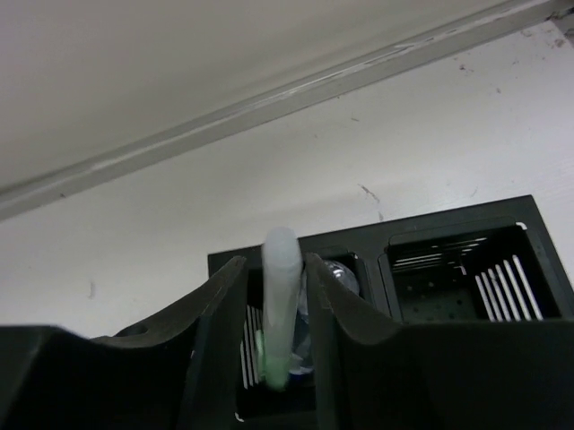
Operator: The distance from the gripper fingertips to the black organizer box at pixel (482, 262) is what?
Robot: Roughly 6.7 inches.
